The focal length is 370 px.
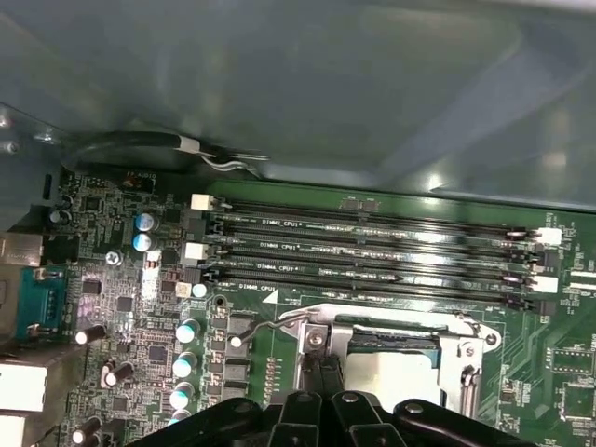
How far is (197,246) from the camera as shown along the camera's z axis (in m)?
0.150

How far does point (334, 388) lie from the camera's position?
0.123 metres

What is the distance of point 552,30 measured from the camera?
4.7 cm

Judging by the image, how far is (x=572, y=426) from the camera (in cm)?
17.1

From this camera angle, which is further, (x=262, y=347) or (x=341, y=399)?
(x=262, y=347)

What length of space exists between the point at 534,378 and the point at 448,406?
46 mm

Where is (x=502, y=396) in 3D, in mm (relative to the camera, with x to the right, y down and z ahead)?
(96, 79, 171)

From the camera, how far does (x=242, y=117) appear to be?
0.099 meters

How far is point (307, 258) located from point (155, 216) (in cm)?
7.1

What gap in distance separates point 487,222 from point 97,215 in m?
0.179

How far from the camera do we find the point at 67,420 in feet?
0.540

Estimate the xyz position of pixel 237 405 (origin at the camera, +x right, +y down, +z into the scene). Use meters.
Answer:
(-0.016, 0.048, 0.100)

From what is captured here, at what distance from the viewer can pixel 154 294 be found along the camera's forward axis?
16.8 cm

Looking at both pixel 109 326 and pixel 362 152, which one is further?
pixel 109 326

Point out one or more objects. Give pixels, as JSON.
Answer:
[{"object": "thin wire lever", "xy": [279, 319]}]

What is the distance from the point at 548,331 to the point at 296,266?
0.401 ft

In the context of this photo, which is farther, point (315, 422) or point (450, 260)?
point (450, 260)

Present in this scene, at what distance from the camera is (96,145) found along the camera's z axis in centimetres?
11.0
